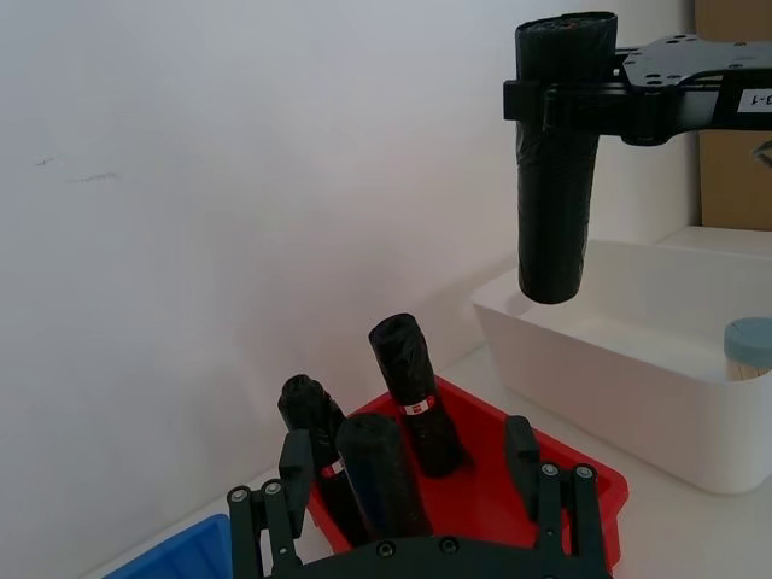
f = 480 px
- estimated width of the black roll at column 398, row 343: 3.9 cm
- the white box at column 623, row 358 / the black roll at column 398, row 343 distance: 17.4 cm
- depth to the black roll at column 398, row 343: 39.4 cm
